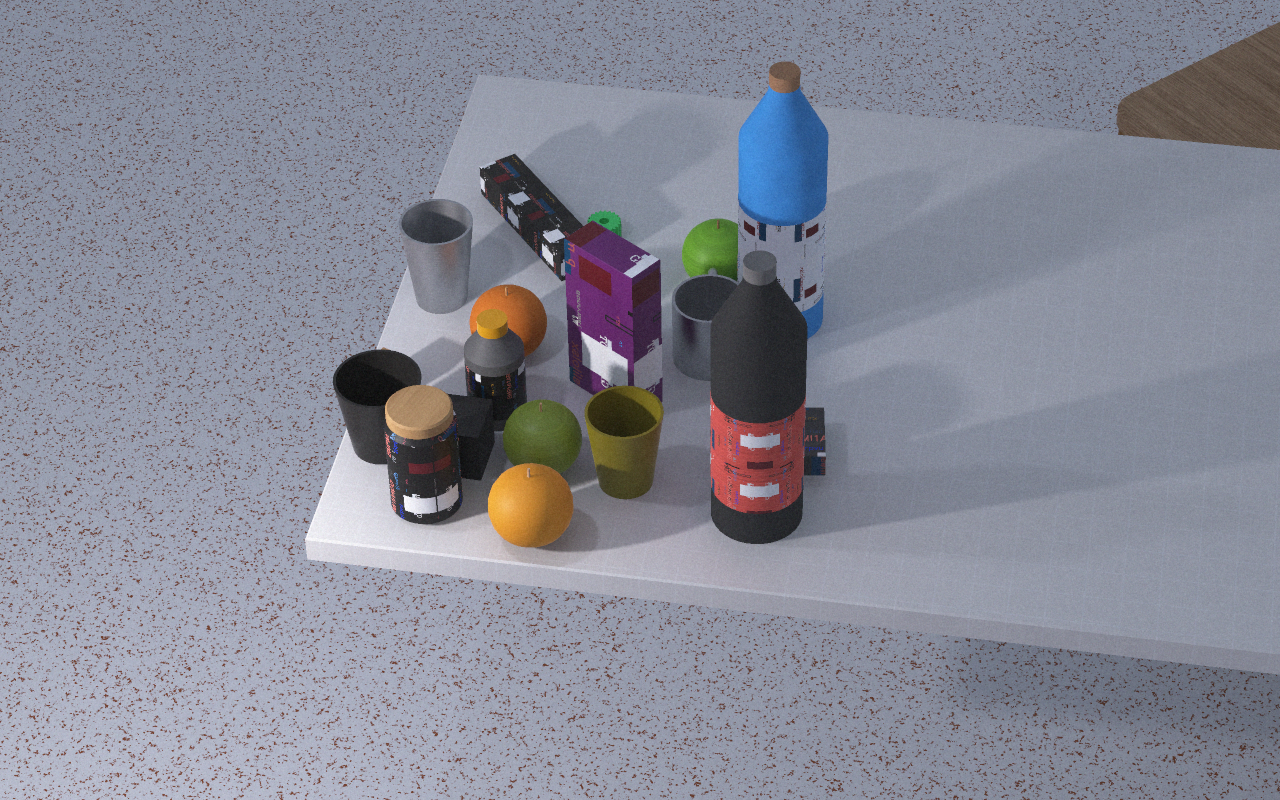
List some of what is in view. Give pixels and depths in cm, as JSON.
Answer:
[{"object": "bottle", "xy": [785, 190], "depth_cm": 296.4}]

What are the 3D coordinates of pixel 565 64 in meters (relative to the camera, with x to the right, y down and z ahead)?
(-0.111, -0.501, 4.538)

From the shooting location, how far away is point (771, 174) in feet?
9.688

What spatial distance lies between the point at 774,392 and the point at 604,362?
289 mm

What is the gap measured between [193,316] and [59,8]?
790 mm

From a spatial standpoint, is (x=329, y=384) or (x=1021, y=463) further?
(x=329, y=384)

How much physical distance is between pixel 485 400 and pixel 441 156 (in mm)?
1467

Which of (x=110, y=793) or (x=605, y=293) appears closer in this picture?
(x=605, y=293)

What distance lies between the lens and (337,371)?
2947mm

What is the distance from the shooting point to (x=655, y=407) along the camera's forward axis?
9.543 feet

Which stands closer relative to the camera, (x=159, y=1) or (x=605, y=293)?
(x=605, y=293)

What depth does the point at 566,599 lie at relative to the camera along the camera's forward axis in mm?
3709

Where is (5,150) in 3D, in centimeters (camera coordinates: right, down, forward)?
(-91.9, -36.1, 440.3)

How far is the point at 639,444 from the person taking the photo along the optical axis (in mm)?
2874

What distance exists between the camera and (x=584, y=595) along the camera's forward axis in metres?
3.713

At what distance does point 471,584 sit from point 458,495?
0.836 m

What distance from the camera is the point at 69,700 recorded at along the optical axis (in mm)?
3598

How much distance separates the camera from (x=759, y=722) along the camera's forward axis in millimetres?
3554
